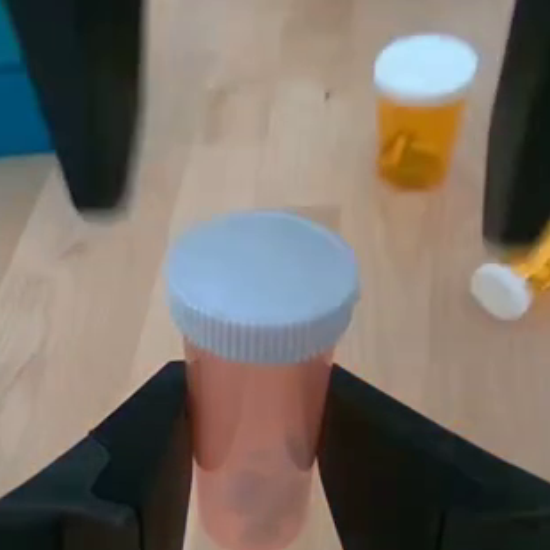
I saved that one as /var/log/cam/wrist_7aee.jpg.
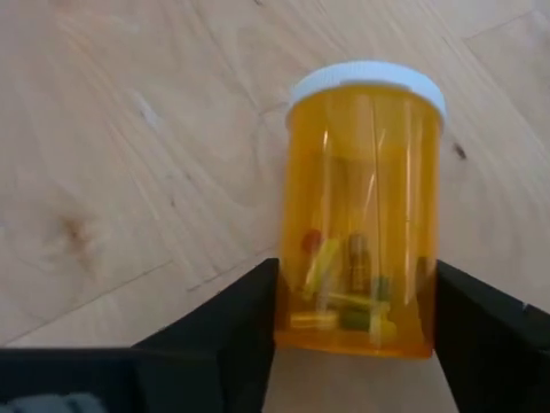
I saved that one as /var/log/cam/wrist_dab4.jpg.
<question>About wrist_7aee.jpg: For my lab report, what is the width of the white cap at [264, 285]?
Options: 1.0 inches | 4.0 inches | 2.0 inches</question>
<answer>1.0 inches</answer>
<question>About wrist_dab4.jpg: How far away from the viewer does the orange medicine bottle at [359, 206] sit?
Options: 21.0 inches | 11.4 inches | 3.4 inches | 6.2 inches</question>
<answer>3.4 inches</answer>
